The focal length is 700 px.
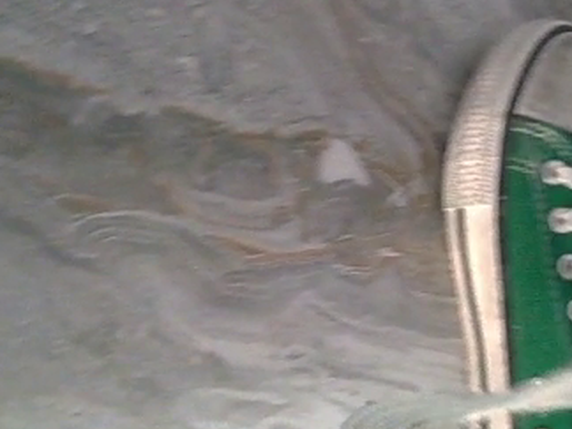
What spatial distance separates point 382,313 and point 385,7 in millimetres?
123

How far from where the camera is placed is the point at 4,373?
7.46 inches

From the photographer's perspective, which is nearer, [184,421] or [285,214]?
[184,421]

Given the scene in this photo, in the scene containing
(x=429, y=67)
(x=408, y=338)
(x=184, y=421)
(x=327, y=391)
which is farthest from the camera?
(x=429, y=67)

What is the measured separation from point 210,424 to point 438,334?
0.10m

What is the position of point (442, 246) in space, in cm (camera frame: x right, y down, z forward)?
(6.2, 1.3, 27.2)

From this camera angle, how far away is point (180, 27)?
0.23m

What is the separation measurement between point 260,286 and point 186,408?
46 millimetres

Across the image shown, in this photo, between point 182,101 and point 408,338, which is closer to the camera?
point 182,101

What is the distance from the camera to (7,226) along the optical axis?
0.20 meters

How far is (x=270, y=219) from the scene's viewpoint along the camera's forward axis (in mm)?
237

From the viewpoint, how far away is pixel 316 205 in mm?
247

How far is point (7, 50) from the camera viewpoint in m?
0.21

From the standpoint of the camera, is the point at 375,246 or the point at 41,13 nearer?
the point at 41,13

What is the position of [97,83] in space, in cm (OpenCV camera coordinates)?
(-5.7, -4.0, 21.7)

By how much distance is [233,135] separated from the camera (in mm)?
237

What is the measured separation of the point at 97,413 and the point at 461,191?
0.15 metres

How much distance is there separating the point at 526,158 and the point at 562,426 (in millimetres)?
97

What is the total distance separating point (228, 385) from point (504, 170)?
12.7 centimetres

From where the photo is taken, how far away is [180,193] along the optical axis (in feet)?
0.73

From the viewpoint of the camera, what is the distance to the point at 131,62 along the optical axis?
224 mm

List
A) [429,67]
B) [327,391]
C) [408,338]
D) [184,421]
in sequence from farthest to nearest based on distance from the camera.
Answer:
[429,67] → [408,338] → [327,391] → [184,421]

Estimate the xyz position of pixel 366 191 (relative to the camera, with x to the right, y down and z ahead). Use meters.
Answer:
(0.030, -0.008, 0.259)
